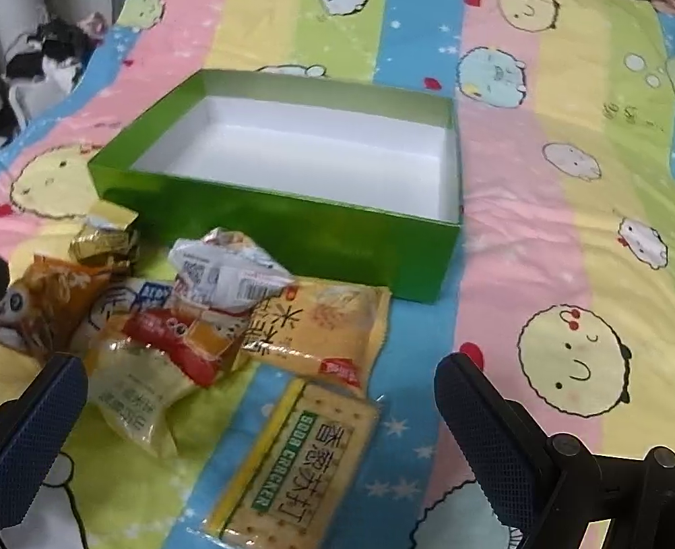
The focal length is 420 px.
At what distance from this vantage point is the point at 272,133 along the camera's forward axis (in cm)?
43.3

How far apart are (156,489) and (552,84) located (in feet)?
2.125

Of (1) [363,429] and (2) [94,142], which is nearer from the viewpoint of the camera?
(1) [363,429]

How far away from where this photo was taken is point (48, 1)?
0.888 metres

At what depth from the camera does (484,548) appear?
181 millimetres

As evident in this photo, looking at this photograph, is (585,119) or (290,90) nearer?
(290,90)

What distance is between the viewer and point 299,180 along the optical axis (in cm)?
38.0

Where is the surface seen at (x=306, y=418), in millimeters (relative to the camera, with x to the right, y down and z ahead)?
(-15, 79, 217)

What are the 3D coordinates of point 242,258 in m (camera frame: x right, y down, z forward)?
(-0.056, -0.009, 0.239)

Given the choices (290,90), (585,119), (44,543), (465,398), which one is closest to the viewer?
(465,398)

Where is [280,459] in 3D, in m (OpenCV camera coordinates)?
(-0.026, 0.096, 0.198)

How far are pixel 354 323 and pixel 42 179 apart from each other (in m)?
0.360

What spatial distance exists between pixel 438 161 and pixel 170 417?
1.135ft

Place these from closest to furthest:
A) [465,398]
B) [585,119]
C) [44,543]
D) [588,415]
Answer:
[465,398]
[44,543]
[588,415]
[585,119]

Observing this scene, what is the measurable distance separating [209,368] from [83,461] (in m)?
0.098

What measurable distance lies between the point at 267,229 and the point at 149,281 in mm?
99

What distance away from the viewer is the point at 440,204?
0.365 metres

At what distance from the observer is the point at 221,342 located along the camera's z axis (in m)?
0.237

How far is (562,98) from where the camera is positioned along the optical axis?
0.505m

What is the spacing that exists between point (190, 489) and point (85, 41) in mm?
710

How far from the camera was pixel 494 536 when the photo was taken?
18.6 cm

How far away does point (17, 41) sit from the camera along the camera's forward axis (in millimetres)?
743

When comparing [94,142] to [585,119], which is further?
[585,119]
